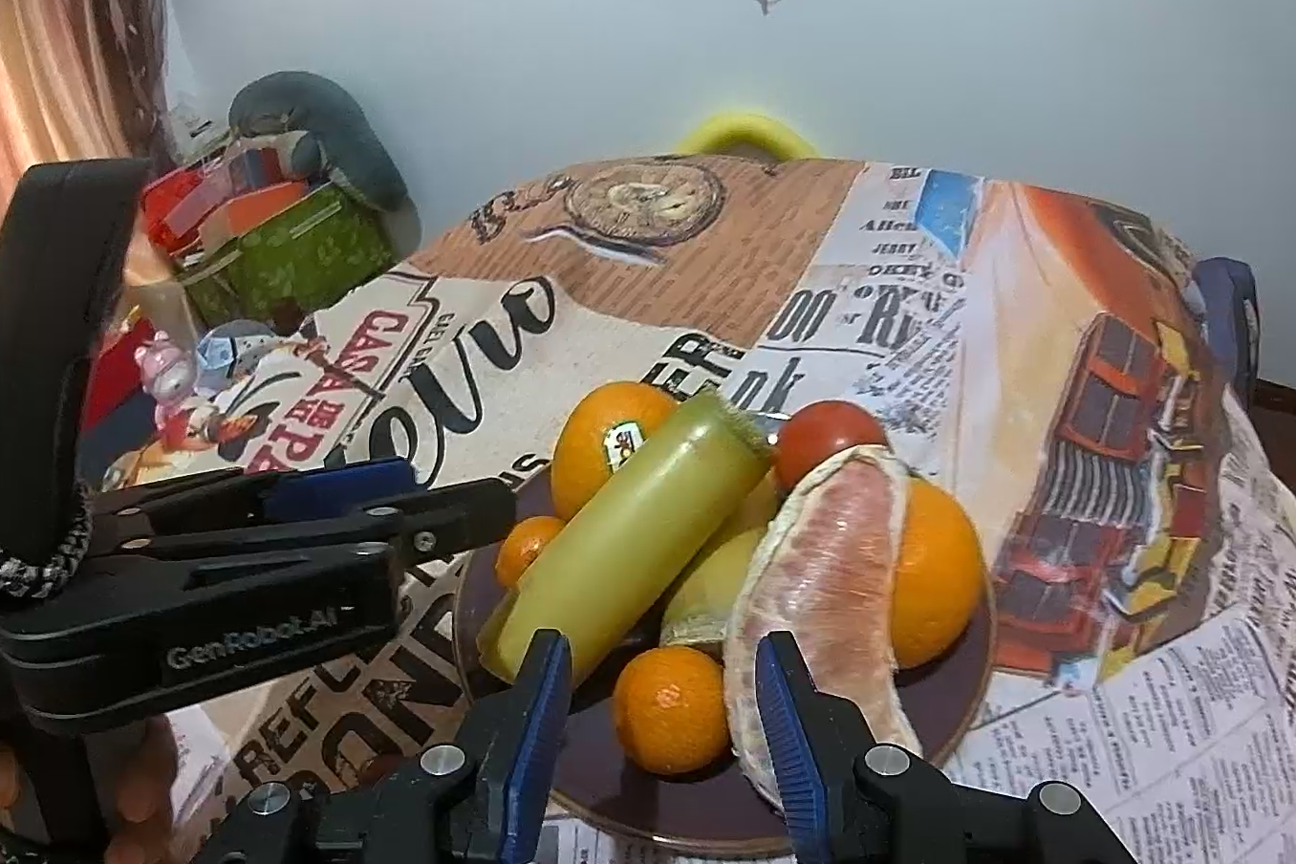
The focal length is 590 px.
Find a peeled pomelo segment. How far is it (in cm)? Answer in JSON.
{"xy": [820, 591], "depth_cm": 14.4}
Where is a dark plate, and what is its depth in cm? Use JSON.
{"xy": [962, 694], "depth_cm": 16.0}
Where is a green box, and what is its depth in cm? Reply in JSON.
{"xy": [303, 254], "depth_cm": 115.5}
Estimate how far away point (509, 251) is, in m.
0.41
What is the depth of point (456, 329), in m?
0.38
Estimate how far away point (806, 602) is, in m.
0.14
